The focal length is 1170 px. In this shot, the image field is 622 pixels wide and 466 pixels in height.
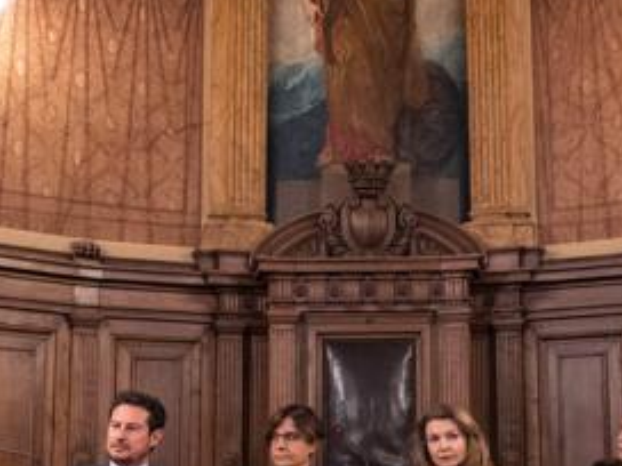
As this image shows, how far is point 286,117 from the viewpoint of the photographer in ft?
29.8

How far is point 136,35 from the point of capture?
29.8ft

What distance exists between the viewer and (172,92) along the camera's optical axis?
9083 mm

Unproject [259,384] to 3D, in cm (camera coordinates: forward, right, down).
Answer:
(849, -37, 112)

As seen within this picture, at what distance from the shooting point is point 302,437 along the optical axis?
4.35 meters

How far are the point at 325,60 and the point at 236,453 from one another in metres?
3.03

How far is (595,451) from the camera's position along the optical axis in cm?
817

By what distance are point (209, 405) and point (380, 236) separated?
176 centimetres

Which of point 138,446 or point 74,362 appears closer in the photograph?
point 138,446

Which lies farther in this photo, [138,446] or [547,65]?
[547,65]

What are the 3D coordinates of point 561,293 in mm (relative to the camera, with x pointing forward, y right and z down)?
(8464, 1838, 446)

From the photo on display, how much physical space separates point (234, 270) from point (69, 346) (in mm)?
1297

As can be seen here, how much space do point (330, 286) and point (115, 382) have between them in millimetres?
1691

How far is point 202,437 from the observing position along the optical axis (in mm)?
8403

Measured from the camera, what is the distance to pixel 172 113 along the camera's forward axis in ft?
29.7

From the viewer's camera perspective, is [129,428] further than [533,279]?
No

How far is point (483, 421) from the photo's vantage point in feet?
27.6

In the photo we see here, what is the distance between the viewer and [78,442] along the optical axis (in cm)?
816

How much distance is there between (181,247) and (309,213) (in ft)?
3.29

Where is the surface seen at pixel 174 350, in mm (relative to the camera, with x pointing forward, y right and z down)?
(8574, -997, 871)

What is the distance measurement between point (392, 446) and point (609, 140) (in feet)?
9.23
